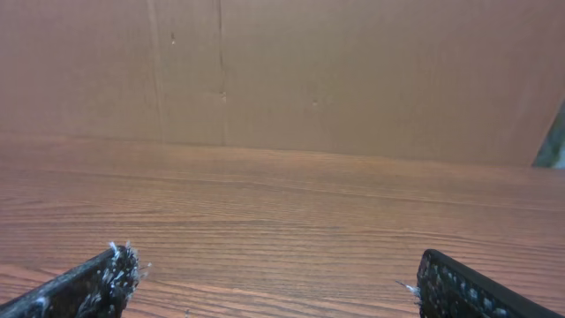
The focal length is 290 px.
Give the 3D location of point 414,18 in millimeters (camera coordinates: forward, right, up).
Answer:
(508, 241, 248)

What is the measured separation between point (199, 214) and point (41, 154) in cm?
41.8

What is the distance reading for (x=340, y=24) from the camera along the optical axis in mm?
526

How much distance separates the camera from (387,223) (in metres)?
0.411

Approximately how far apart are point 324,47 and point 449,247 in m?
0.396

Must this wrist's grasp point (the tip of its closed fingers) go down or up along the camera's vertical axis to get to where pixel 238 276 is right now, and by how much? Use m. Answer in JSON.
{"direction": "down", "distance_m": 0.097}

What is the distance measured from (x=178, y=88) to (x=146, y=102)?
0.279ft

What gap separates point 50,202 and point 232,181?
0.277 metres

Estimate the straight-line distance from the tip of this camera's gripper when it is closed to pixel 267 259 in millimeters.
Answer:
263

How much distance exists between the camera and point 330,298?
29.7cm

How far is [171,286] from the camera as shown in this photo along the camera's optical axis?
30.3 centimetres

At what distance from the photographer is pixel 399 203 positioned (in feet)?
1.507

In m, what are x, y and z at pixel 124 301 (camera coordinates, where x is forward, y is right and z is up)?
(0.087, -0.048, -0.044)

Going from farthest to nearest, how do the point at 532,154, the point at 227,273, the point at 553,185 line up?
the point at 532,154
the point at 553,185
the point at 227,273

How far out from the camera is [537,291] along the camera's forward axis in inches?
12.25

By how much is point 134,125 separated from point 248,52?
31.6 centimetres

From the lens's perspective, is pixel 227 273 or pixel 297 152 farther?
pixel 297 152

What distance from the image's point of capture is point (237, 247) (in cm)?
36.0

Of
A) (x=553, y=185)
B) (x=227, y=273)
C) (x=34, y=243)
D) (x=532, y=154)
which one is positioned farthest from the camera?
(x=532, y=154)

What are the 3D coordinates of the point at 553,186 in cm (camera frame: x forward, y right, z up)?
(52.3, 50.2, -5.3)

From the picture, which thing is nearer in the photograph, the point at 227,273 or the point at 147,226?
the point at 227,273

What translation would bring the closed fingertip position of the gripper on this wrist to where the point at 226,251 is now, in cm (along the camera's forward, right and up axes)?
(25.8, -6.6, -8.0)

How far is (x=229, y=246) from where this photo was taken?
35.9cm

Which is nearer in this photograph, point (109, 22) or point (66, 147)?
point (109, 22)

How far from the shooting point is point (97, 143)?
0.638 metres

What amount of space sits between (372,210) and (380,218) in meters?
0.020

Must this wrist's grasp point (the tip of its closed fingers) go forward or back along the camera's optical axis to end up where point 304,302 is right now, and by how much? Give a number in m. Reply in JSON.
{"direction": "forward", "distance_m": 0.197}
